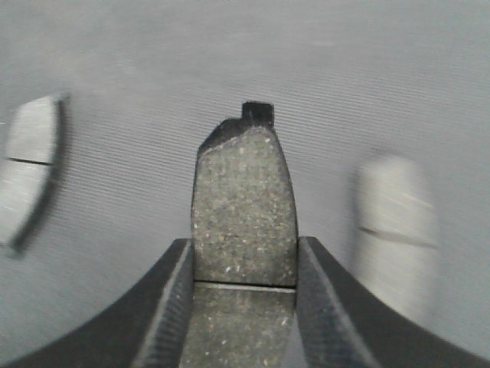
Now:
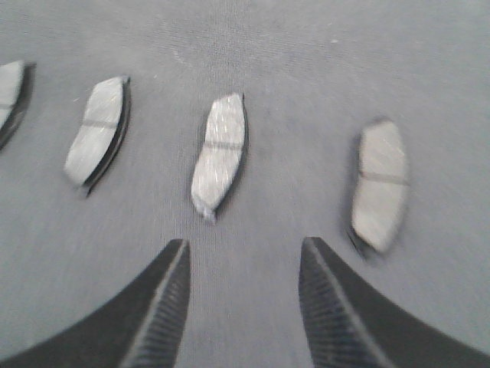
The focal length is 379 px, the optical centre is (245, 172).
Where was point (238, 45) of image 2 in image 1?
[206, 49]
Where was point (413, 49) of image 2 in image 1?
[428, 54]
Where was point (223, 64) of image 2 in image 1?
[188, 75]
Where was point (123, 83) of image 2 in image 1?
[58, 102]
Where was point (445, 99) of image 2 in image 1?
[469, 122]
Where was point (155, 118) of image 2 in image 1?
[101, 148]
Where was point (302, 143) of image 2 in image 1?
hidden
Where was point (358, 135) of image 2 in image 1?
[361, 171]
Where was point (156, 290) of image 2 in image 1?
on the gripper
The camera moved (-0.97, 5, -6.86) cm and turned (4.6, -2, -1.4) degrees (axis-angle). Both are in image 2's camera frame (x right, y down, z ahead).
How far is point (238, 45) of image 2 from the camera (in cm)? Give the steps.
In image 1: (206, 49)
Lens distortion: small
Corrected for the turn = (206, 49) rotated by (-4.6, 2, 1.4) degrees = (223, 81)
Shift in y = 81 − 45 = 36 px
Pixels from centre = 81 − 172 = -91 px
Depth = (focal length × move down − pixels from centre × move ahead) ÷ shift = (379 × 5 − (-91) × (-6.86)) ÷ 36 = (1895 − 624.26) ÷ 36 = 1270.74 ÷ 36 = 35.3 cm
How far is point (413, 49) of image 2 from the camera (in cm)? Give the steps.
In image 1: (428, 54)
Lens distortion: small
Corrected for the turn = (428, 54) rotated by (-4.6, 2, 1.4) degrees = (443, 89)
Shift in y = 89 − 49 = 40 px
Pixels from centre = 89 − 172 = -83 px
Depth = (focal length × move down − pixels from centre × move ahead) ÷ shift = (379 × 5 − (-83) × (-6.86)) ÷ 40 = (1895 − 569.38) ÷ 40 = 1325.62 ÷ 40 = 33.1 cm
